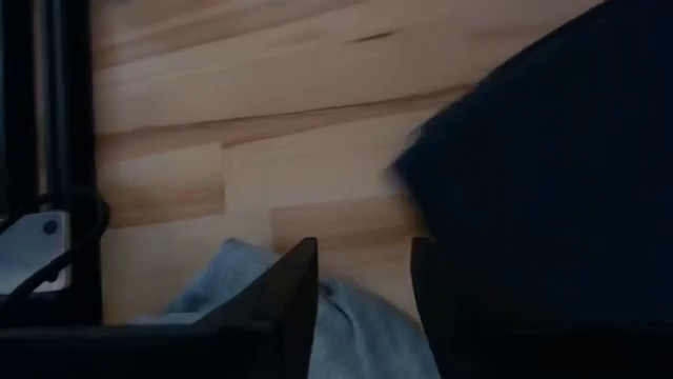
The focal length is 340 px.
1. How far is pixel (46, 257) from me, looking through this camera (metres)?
About 0.216 m.
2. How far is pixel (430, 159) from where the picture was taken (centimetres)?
Roughly 18.5 cm.
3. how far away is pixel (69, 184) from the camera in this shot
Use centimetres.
I'd say 22.9 cm.
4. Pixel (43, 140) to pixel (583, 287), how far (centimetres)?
My estimate is 34.2 cm.
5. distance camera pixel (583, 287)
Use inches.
I'd estimate 6.3 in.
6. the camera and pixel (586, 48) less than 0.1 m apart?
No.
